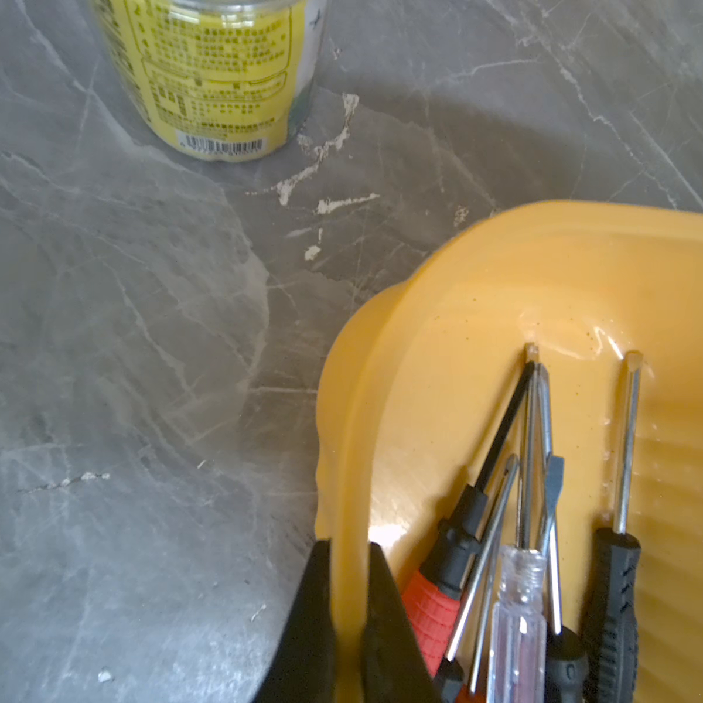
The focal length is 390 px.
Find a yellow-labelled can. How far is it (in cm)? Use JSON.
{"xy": [213, 73], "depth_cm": 11.0}
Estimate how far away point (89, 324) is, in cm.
14.0
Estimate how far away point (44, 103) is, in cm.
14.2
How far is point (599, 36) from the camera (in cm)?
21.6
